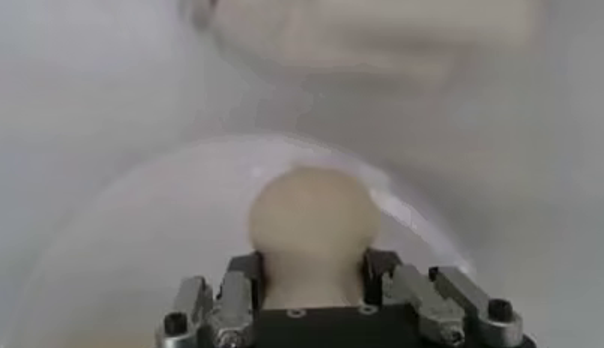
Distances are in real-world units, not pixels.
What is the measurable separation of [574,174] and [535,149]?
3.8 cm

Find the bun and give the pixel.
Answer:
(312, 222)

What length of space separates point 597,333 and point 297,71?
0.302m

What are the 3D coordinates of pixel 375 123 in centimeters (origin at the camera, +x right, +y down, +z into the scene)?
(5.5, -3.8, 37.4)

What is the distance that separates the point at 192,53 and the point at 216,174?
94mm

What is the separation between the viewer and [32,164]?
32.1 cm

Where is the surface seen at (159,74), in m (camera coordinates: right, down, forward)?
(-0.102, -0.071, 0.347)

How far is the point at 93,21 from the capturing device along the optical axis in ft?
1.127

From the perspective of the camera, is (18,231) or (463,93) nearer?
(18,231)

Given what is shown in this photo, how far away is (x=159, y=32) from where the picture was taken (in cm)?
35.2

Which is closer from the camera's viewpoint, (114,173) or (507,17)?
(507,17)

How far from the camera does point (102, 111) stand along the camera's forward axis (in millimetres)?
336

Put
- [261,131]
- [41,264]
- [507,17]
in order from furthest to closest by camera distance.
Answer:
1. [261,131]
2. [41,264]
3. [507,17]

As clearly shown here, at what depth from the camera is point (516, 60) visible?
40.7 centimetres

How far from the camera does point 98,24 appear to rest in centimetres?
34.4

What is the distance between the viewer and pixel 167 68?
1.145ft

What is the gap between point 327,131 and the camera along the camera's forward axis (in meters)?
0.366

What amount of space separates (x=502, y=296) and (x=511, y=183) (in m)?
0.086
